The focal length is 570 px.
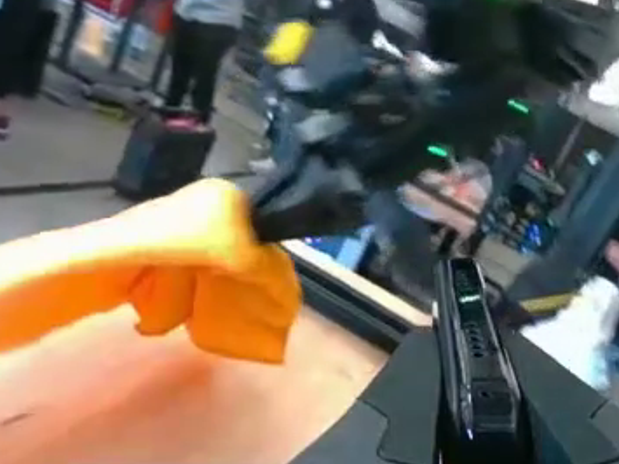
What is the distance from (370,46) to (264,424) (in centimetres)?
28.8

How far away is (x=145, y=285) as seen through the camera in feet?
1.309

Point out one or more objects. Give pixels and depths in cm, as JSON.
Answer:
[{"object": "phone", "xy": [462, 316], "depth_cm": 9.5}, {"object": "cloth", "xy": [89, 288], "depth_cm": 36.0}]

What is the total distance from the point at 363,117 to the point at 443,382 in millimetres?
262

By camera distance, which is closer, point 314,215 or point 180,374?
point 314,215

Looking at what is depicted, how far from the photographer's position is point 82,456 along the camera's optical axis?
353mm

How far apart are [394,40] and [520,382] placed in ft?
0.910

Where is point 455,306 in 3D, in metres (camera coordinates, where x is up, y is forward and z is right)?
(-0.013, 0.099, 0.027)

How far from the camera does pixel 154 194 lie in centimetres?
294.7

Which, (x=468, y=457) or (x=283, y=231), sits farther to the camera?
(x=283, y=231)

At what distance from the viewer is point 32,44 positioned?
3.613 metres

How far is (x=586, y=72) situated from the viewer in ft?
1.110

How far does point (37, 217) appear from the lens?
7.757 feet

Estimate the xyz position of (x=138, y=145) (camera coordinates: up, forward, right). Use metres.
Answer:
(0.402, 2.847, -0.783)

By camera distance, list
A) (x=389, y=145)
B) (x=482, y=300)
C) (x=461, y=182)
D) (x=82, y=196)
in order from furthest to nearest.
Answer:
(x=82, y=196) > (x=461, y=182) > (x=389, y=145) > (x=482, y=300)

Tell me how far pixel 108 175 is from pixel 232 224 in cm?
286.4

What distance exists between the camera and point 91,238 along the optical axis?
0.348 m

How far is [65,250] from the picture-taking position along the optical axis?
0.339 metres
